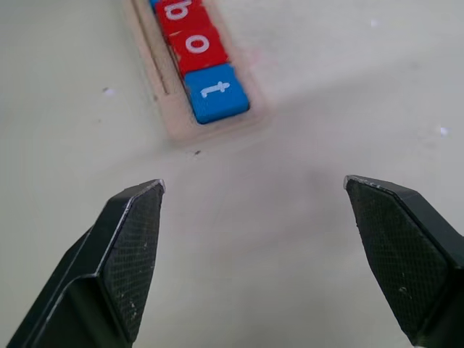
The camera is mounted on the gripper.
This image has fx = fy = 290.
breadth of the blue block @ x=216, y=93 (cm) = 3.2
